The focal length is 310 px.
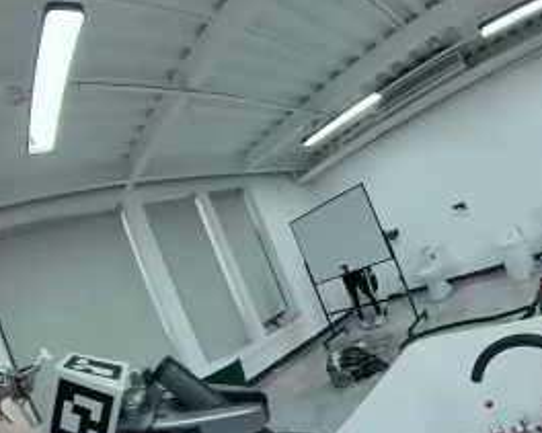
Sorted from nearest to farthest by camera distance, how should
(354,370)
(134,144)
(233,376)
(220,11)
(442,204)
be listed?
(220,11) → (354,370) → (233,376) → (134,144) → (442,204)

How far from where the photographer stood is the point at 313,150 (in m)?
5.437

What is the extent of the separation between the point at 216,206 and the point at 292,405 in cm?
296.2

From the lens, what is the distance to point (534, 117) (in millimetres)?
3313

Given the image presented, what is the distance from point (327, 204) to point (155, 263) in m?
2.204

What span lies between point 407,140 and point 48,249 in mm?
4991

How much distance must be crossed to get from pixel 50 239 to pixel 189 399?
3.607m

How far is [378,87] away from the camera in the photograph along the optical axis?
3997 mm

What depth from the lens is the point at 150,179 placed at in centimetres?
371.4

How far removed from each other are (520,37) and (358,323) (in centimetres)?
466.4

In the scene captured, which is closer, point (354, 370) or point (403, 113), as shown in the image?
point (354, 370)

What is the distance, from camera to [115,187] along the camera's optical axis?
3.639 m

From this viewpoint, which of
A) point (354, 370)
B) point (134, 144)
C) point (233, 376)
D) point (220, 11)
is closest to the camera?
point (220, 11)

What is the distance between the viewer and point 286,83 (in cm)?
334.7

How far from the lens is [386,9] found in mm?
2566

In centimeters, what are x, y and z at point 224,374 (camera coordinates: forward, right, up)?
(278.6, -48.6, -154.2)

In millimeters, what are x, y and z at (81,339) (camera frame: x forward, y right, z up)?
(2818, -2014, -1197)

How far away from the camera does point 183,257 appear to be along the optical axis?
389.9 centimetres

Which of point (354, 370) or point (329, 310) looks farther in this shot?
point (329, 310)

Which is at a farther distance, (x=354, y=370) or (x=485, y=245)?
(x=485, y=245)

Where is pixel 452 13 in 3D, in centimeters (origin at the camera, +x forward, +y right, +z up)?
(256.3, 168.7, 207.1)

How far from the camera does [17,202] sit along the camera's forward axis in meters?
2.689

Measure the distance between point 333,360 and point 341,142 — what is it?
11.821 feet
